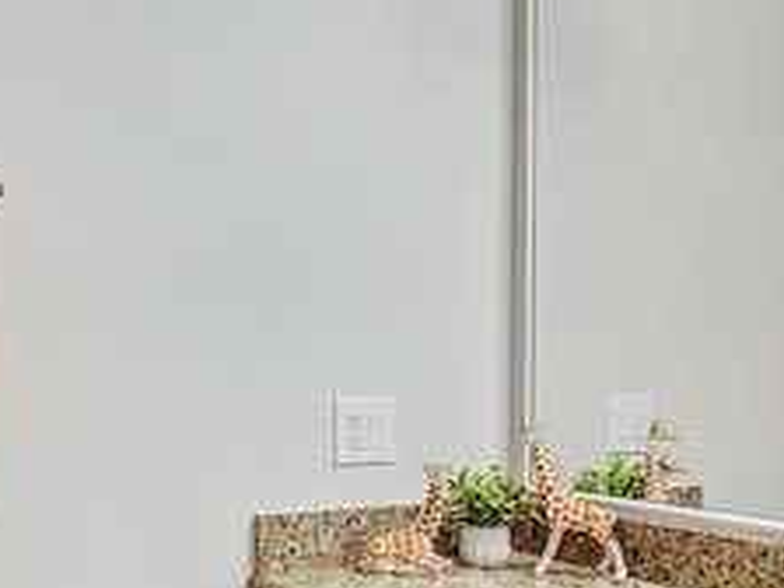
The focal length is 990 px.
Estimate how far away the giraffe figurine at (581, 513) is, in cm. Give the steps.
Edge pixels: (531, 429), (540, 576)
Real size ≈ 25.2 cm
Size in pixels = √((540 - 531)² + (576 - 429)²) = 147 px
Distance = focal length × real size / size in pixels = 990 × 25.2 / 147 = 169.7 cm
